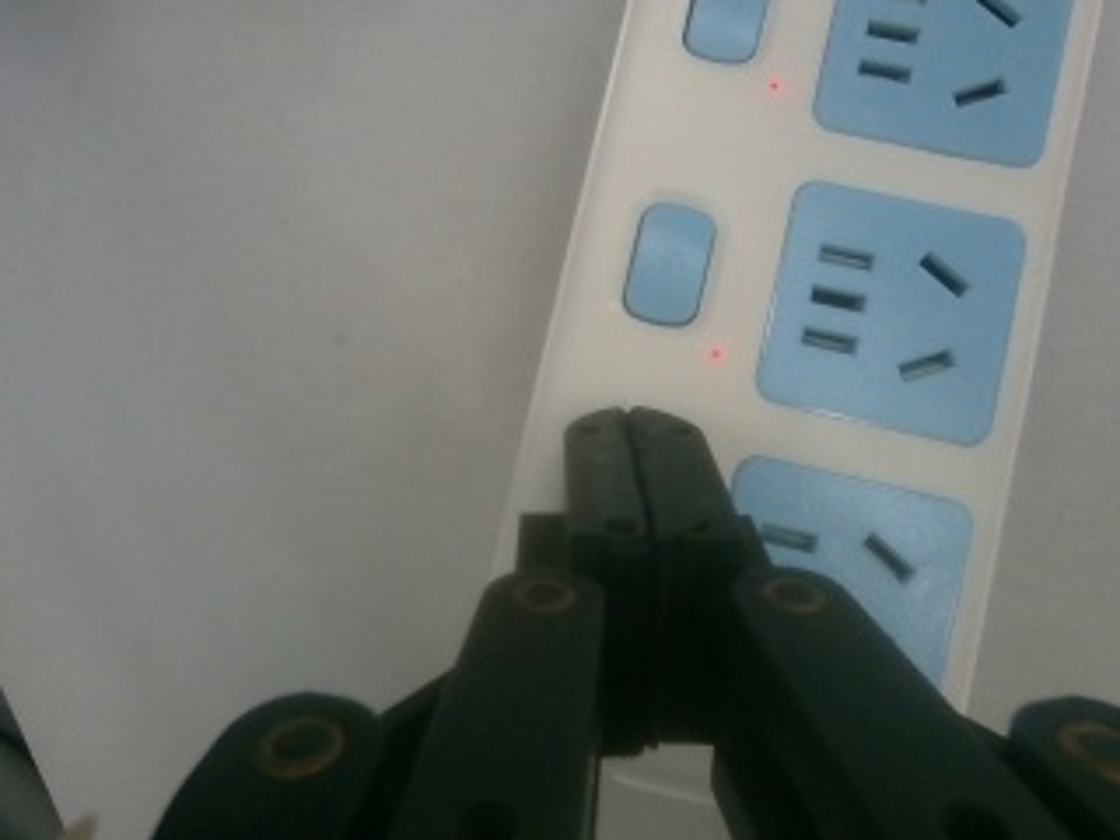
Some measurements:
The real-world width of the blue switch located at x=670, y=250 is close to 1 cm.
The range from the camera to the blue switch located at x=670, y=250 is 11 cm.
